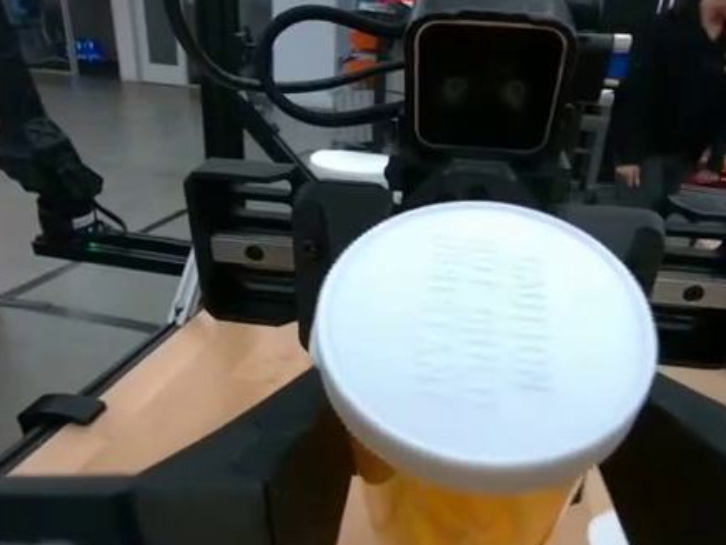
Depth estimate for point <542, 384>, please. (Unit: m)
Roughly 0.066 m.
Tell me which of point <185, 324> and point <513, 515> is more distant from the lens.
Point <185, 324>.
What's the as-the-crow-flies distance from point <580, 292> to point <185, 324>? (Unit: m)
Roughly 0.586 m.
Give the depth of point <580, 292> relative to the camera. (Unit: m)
Roughly 0.074 m.
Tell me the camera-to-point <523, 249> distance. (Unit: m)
Roughly 0.079 m.
